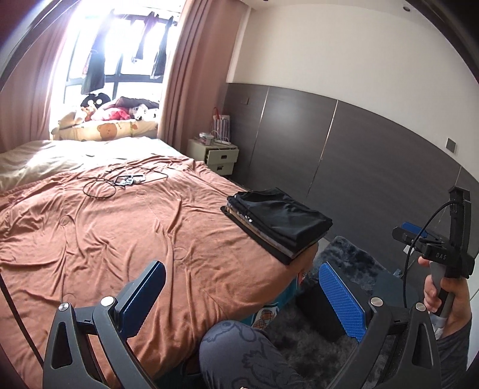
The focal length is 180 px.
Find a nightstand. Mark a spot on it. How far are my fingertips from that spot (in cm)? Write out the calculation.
Where the fingertips would meet: pixel (239, 254), depth ≈ 13.1 cm
Nightstand: pixel (220, 157), depth ≈ 179.8 cm
Forward = object depth − fingertip depth = 179.8 − 13.1 = 166.7 cm
Right of the fingertips ≈ -19.5 cm
Down from the fingertips ≈ -53.5 cm
Distance = √(forward² + right² + down²) = √(166.7² + (-19.5)² + (-53.5)²) = 176.2 cm
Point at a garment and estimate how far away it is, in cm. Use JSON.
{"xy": [238, 357], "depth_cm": 24.6}
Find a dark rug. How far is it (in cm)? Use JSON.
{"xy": [363, 272], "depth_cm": 108.9}
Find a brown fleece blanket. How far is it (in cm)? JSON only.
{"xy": [162, 217], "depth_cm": 64.5}
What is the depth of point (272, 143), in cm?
163.9
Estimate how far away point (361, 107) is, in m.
1.02
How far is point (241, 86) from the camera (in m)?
1.69
